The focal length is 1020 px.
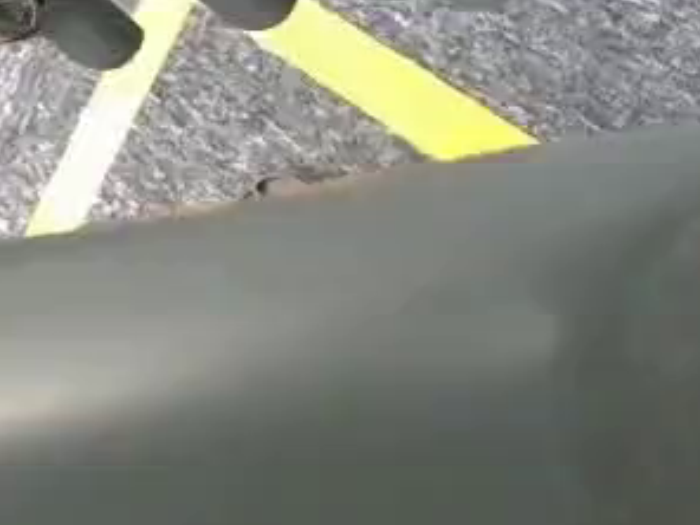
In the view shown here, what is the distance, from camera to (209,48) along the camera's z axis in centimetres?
69.5

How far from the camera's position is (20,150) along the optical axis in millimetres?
775

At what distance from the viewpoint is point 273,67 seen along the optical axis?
26.50 inches

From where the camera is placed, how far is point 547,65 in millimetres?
592

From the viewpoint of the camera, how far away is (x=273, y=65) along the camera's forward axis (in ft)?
2.21

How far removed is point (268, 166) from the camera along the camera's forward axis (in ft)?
2.24
